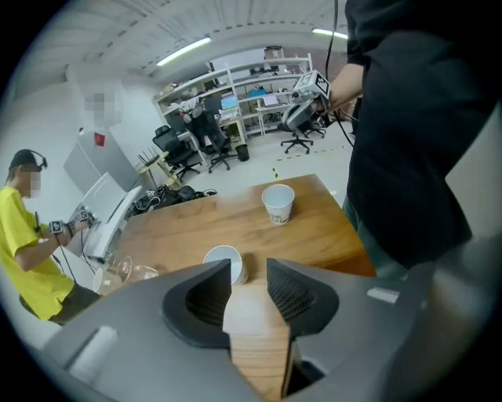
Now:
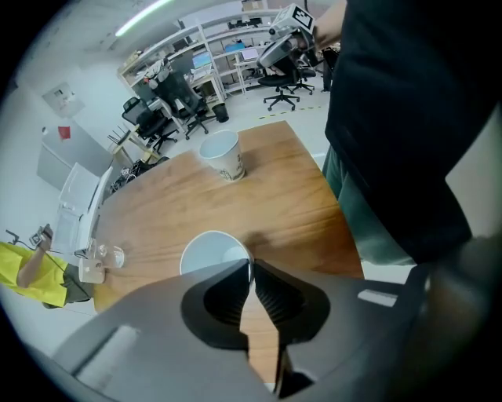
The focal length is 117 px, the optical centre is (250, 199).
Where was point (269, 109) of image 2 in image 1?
[286, 152]
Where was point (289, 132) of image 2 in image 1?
[320, 185]
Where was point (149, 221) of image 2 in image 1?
[193, 250]
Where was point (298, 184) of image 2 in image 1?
[331, 228]
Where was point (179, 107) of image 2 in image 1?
[207, 144]
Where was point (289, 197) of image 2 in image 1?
[326, 238]
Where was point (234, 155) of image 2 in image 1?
[290, 206]
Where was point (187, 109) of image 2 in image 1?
[213, 146]
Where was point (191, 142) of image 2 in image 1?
[213, 176]
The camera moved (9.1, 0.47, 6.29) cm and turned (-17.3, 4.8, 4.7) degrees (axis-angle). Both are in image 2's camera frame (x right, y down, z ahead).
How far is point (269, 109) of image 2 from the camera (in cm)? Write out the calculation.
Same point in image 1: (286, 152)
Lens distortion: too large to triangulate
Depth by eye ≈ 166.8 cm
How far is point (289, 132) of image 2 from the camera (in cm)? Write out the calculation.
Same point in image 1: (320, 185)
Lens distortion: too large to triangulate
Depth by eye ≈ 29.0 cm
